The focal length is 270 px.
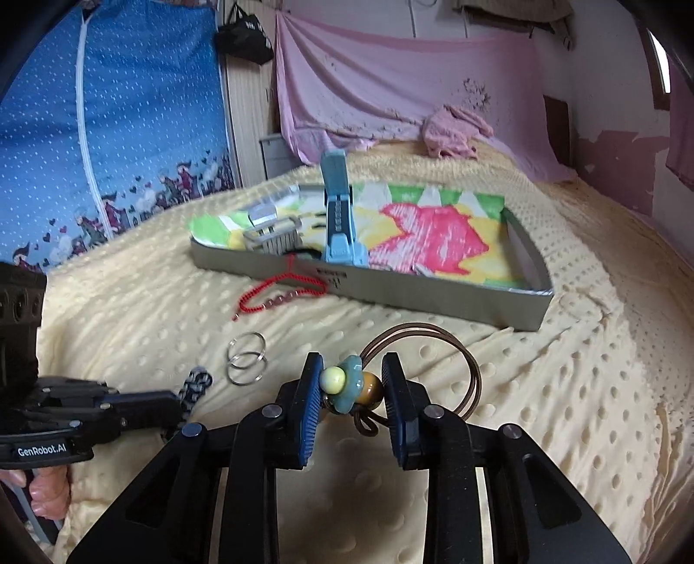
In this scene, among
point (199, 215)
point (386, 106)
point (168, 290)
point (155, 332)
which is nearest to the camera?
point (155, 332)

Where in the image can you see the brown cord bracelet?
(470, 369)

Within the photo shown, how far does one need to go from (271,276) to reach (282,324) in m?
0.056

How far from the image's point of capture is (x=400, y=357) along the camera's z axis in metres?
0.155

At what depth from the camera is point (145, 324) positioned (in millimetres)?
193

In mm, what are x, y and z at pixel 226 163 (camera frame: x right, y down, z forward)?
(-604, -635, 1101)

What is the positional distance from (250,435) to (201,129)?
126.9 centimetres

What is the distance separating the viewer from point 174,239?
32.5 centimetres

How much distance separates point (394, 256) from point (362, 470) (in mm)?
204

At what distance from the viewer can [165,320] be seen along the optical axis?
0.197 meters

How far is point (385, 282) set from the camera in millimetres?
183

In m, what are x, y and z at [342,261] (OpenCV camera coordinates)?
(-0.006, -0.025, 0.212)

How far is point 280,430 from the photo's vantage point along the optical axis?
0.073 meters

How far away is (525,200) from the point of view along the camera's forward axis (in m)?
0.457

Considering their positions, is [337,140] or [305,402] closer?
[305,402]

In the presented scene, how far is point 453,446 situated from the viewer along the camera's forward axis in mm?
61

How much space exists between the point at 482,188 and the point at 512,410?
551 mm

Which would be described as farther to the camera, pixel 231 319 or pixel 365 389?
pixel 231 319
